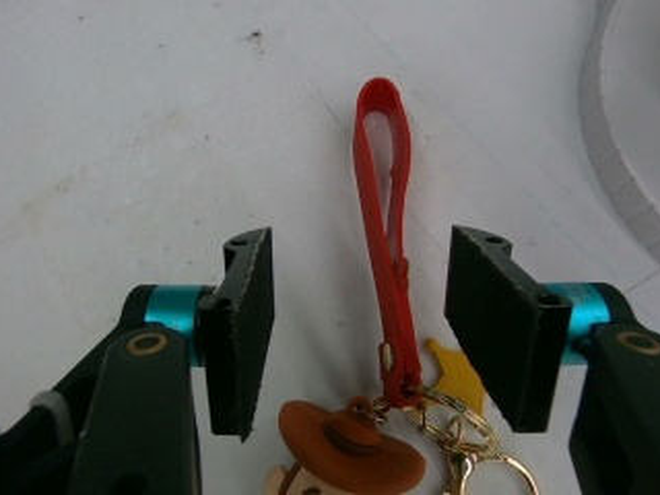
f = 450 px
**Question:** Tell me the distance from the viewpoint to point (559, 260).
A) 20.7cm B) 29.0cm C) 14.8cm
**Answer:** C)

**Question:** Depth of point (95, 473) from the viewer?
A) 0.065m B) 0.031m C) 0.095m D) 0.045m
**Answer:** D)

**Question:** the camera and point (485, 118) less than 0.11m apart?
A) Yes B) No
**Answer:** B)

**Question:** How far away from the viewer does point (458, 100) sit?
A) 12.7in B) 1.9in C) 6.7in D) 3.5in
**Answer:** C)

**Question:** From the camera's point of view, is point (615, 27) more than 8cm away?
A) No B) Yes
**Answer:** B)

